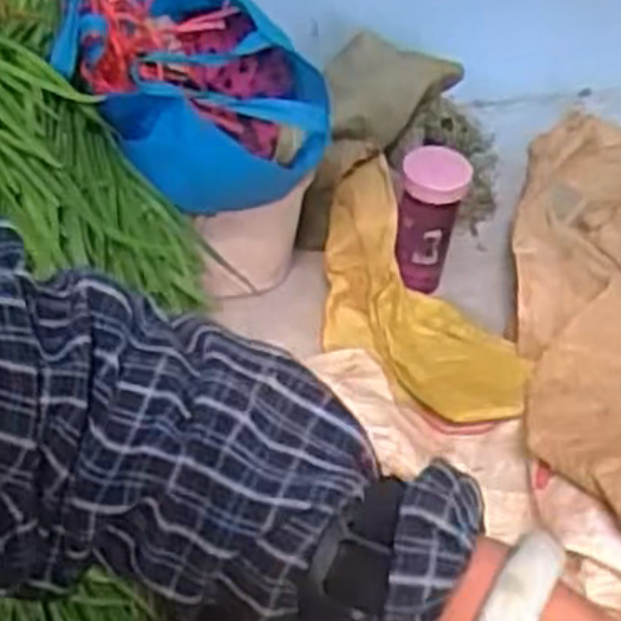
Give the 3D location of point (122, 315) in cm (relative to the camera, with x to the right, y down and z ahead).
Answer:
(-6.3, 0.2, 36.0)

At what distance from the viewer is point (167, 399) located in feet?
1.17

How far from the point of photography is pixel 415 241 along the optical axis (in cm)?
113.8

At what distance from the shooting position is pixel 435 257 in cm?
114.7

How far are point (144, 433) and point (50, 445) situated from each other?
30 mm

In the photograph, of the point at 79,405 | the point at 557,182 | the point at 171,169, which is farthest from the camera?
the point at 557,182

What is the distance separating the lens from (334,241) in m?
1.11

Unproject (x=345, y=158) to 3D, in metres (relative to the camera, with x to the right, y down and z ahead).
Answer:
(0.036, -0.156, 1.133)

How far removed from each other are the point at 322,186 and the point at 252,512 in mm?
833

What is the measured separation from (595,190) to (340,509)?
0.99m

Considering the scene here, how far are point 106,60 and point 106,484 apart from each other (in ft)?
2.25

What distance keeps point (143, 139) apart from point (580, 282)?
46.0cm

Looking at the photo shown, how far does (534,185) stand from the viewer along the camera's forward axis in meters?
1.27

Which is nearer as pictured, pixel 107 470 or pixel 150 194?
pixel 107 470

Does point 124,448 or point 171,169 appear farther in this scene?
point 171,169

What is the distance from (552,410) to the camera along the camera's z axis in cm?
98.4

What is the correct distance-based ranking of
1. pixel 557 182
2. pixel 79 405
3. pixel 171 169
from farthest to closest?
pixel 557 182 > pixel 171 169 > pixel 79 405

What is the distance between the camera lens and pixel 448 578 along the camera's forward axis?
32.8cm

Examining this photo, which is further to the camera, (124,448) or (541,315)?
(541,315)

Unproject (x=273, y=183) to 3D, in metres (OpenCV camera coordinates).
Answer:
(-0.034, -0.115, 0.999)

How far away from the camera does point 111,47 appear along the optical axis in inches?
37.71

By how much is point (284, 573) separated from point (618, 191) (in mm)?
1016

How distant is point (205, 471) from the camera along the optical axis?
1.133ft
